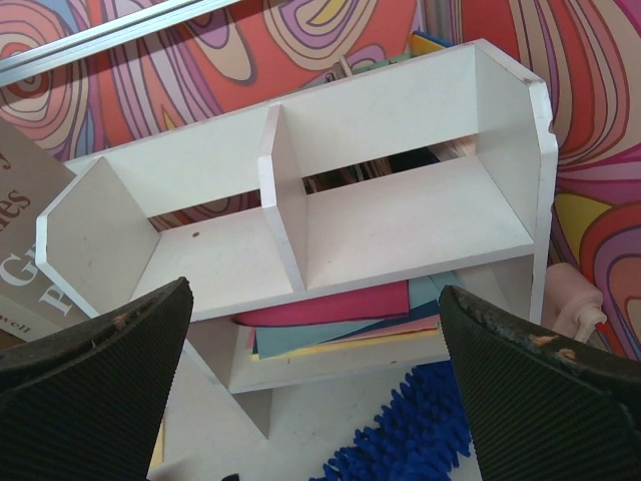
the white bookshelf at (471,215) lateral side relative to the gripper = right
approach-axis distance from the gripper tips to the white bookshelf at (471,215) (centimetres) = 16.1
